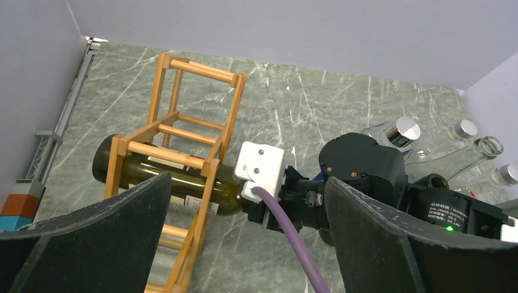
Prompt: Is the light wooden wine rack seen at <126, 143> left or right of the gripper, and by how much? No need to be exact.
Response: 0.15 m to the left

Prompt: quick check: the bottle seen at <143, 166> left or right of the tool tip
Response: left

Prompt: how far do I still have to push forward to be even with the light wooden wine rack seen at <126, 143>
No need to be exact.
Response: about 0.12 m

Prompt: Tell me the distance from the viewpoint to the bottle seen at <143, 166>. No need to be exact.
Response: about 0.34 m

